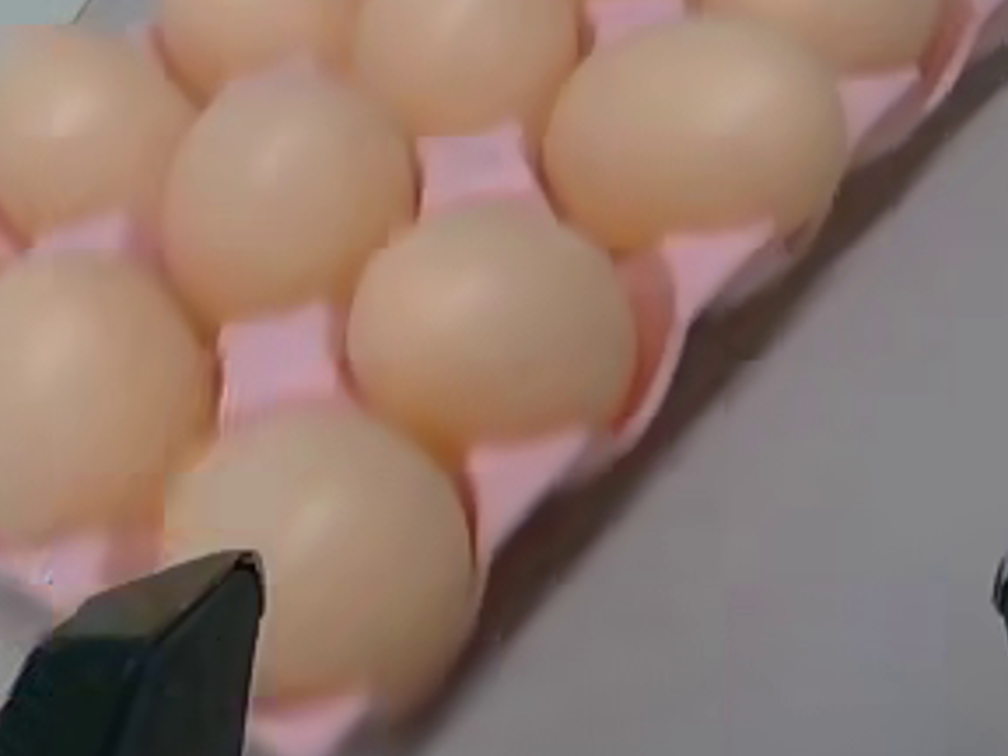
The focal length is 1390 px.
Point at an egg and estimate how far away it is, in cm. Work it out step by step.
Location: (355, 551)
Opposite edges: (252, 418), (410, 706)
Span in pixels = √((410 − 252)² + (706 − 418)²) = 328 px
True span ≈ 4.1 cm
Depth = focal length × true span ÷ span in pixels = 1390 × 4.1 ÷ 328 = 17.4 cm
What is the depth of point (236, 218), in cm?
20.0
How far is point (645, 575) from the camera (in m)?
0.202
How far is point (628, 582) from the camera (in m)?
0.202
